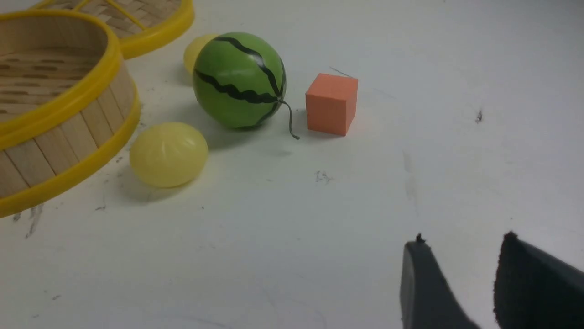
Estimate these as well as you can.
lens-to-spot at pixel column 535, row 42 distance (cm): 42.8
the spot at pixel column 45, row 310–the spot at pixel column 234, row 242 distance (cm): 12.0
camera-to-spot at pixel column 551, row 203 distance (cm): 28.1
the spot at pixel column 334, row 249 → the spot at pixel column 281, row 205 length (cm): 5.3
